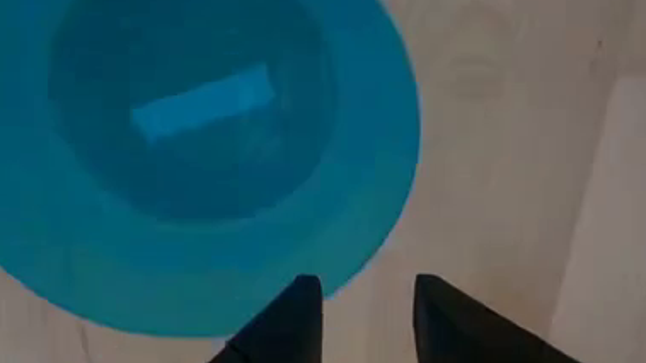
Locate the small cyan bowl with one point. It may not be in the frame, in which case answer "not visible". (x=171, y=106)
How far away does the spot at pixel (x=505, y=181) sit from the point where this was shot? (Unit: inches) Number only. 8.2
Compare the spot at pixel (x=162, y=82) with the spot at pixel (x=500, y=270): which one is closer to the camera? spot at pixel (x=162, y=82)
